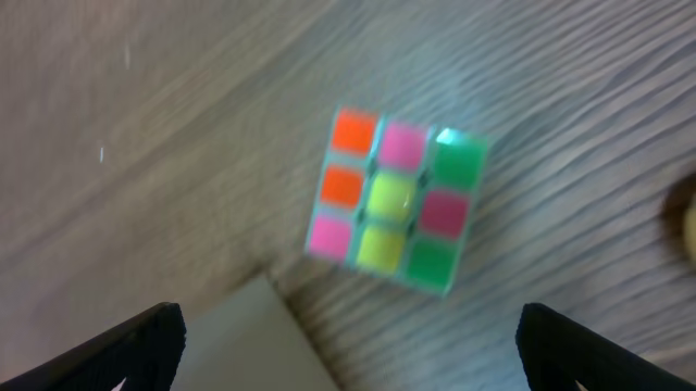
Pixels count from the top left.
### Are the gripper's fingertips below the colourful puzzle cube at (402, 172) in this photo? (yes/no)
Yes.

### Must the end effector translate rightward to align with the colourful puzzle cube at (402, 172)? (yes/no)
Yes.

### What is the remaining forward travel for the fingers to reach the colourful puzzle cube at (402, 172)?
4.5cm.

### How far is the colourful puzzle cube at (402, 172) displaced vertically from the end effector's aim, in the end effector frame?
2.6cm up.

